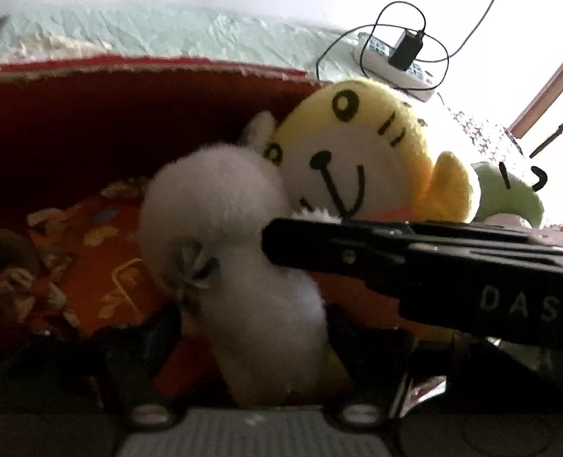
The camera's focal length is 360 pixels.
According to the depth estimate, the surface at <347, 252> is 118 mm from the camera.
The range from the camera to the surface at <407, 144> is 168 mm.
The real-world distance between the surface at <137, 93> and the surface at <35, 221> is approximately 100 mm.
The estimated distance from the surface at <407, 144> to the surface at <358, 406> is 138 mm.
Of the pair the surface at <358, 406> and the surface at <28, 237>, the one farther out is the surface at <28, 237>.
